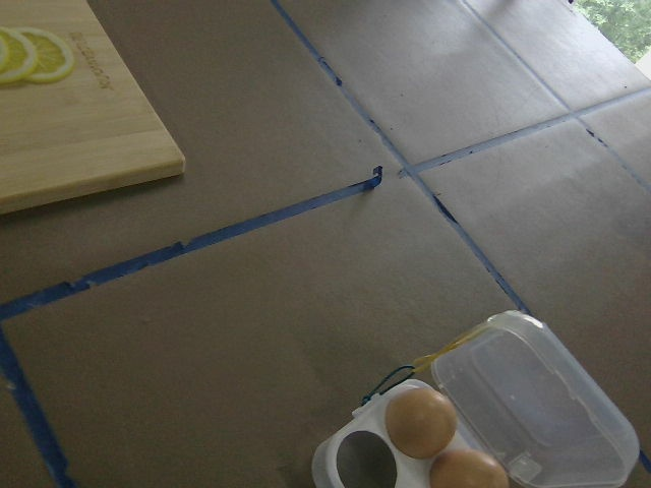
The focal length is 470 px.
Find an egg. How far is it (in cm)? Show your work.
Position in the image: (421, 416)
Edge pixels: (386, 423), (456, 423)
Size in the image = 456 - 386 = 70 px
Physical size: about 4.6 cm
Distance from the camera = focal length * physical size / size in the image = 470 * 4.6 / 70 = 30.9 cm
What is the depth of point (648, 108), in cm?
81.1
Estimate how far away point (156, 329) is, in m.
0.316
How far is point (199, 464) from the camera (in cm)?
28.6
